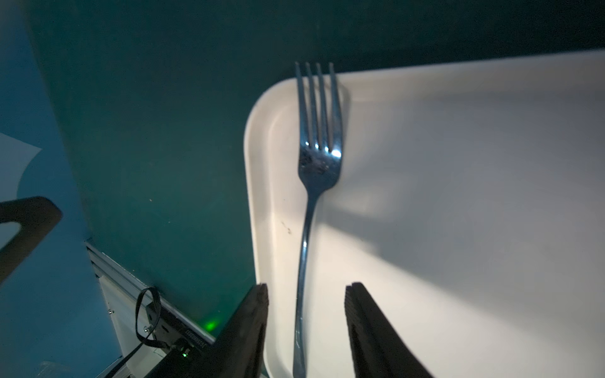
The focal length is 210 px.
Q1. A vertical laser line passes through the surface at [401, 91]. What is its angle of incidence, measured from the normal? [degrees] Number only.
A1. 9

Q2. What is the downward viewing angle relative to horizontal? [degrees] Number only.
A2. 57

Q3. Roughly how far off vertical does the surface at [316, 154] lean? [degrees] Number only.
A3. 85

